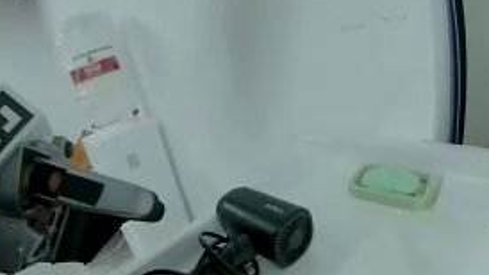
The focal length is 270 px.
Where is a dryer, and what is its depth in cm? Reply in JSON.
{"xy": [266, 225], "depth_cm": 30.4}
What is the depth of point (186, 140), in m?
0.992
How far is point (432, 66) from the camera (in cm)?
31.3
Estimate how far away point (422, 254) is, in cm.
26.3
